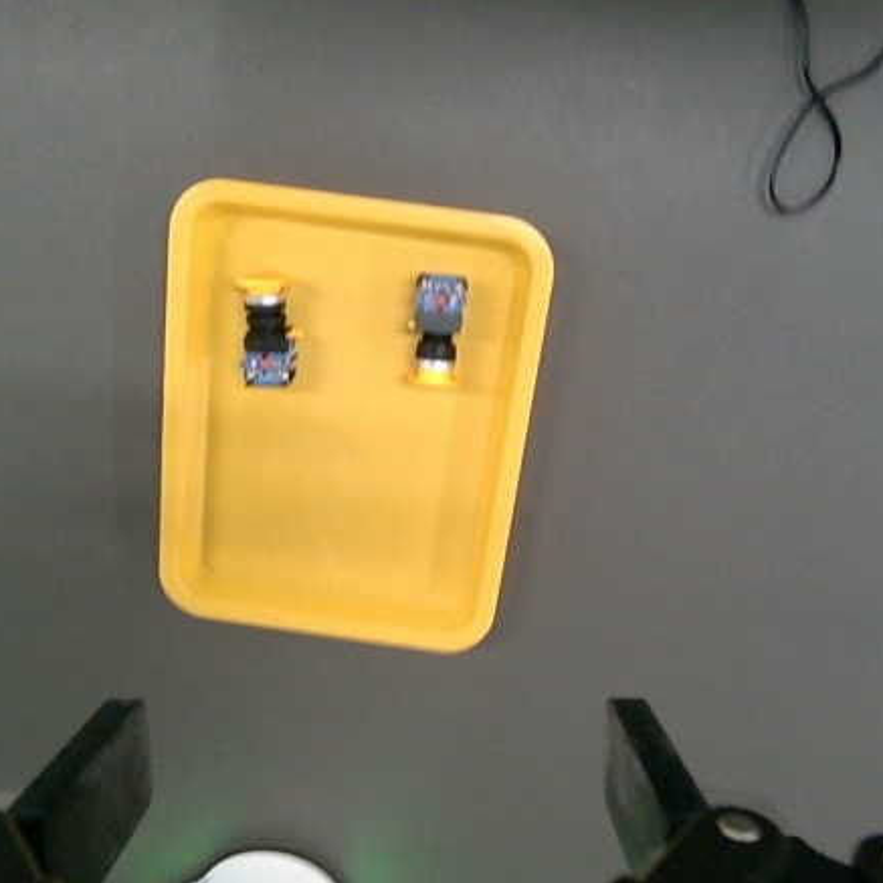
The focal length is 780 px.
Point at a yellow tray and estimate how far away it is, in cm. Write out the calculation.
Position in the image: (338, 504)
Opposite edges: (307, 630), (369, 198)
Size in pixels = √((369 - 307)² + (630 - 198)²) = 436 px
Physical size ≈ 33.5 cm
Distance = focal length · physical size / size in pixels = 780 · 33.5 / 436 = 59.9 cm
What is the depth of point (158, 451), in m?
0.619
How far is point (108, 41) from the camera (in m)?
0.535
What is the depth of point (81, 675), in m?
0.683
